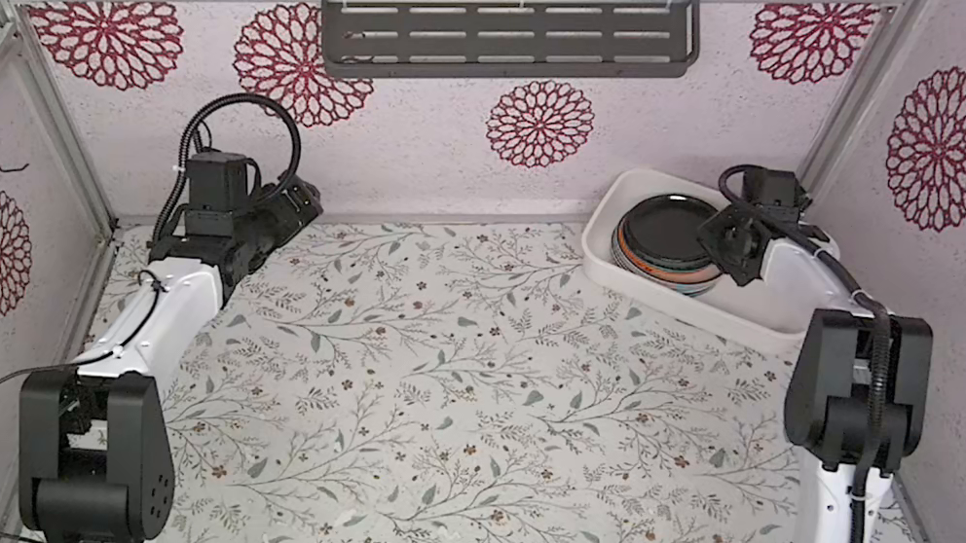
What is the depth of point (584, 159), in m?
1.209
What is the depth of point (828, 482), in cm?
63.9
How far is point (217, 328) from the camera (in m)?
1.099
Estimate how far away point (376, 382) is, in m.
1.040
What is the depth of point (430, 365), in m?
1.060
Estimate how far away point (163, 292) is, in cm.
63.0
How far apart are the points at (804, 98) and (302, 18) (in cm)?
77.2
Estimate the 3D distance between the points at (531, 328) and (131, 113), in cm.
69.8
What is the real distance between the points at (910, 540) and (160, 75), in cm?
118.7
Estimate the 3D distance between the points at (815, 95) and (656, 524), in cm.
70.1
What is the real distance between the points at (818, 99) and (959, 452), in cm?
54.4
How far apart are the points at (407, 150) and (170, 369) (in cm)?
68.5
